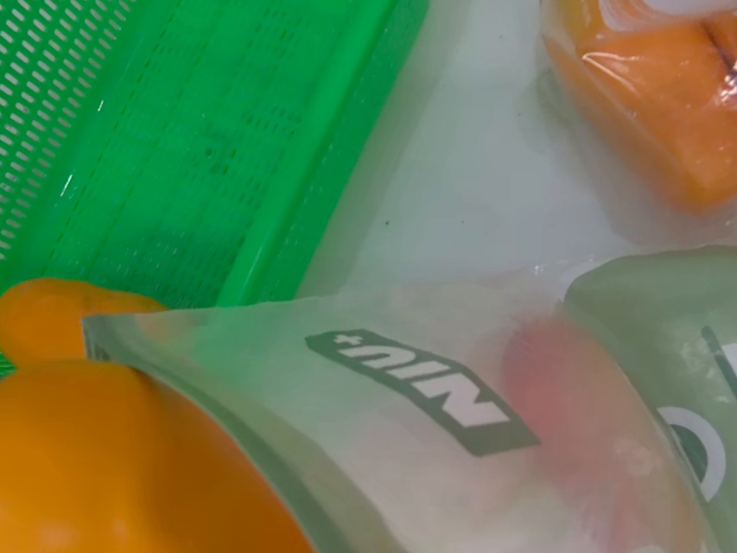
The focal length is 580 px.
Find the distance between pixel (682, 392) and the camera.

It's roughly 23.2cm from the lens.

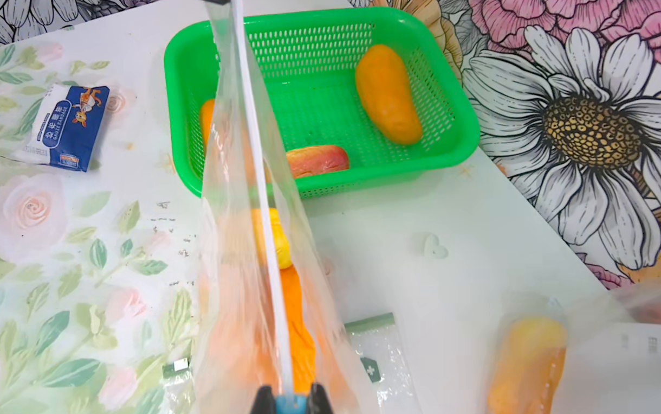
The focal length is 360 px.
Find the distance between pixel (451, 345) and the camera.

It's roughly 45.4cm from the lens.

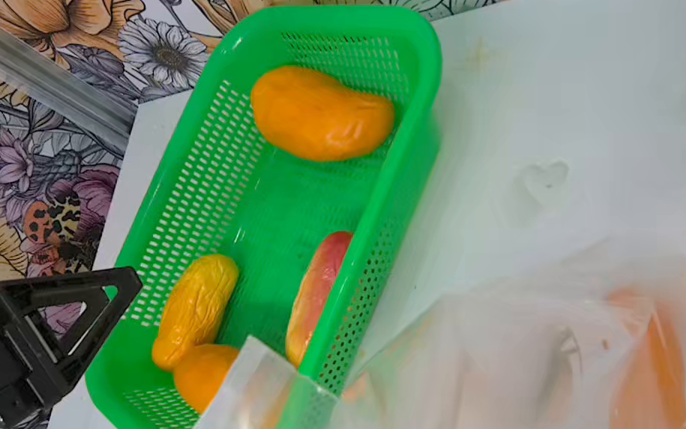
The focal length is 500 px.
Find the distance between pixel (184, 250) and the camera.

It's roughly 51.1cm from the lens.

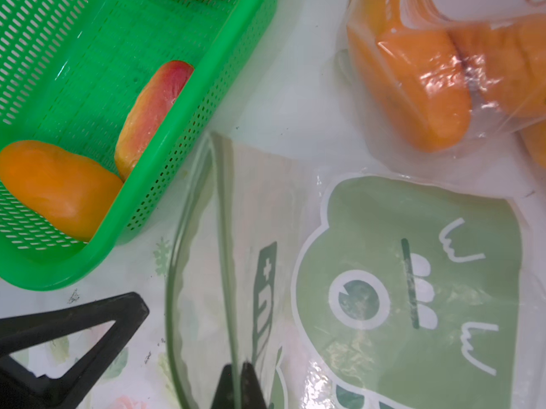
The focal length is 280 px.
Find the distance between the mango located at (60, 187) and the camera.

It's roughly 20.8cm from the lens.

